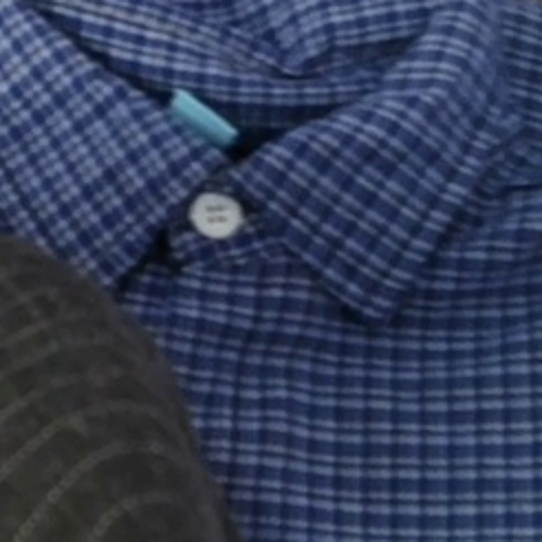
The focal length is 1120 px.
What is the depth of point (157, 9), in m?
0.311
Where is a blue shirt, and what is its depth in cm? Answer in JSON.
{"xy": [430, 355], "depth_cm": 28.6}
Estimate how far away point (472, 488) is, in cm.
26.7
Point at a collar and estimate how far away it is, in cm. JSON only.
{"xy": [49, 58], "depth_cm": 30.1}
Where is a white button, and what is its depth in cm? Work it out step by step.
Location: (214, 212)
Edge pixels: (192, 203), (240, 227)
Apparent size = √((240 − 192)² + (227 − 203)²) = 54 px
True size ≈ 1.4 cm
Distance from the camera = focal length × true size ÷ apparent size = 1120 × 1.4 ÷ 54 = 29.0 cm
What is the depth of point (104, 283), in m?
0.283
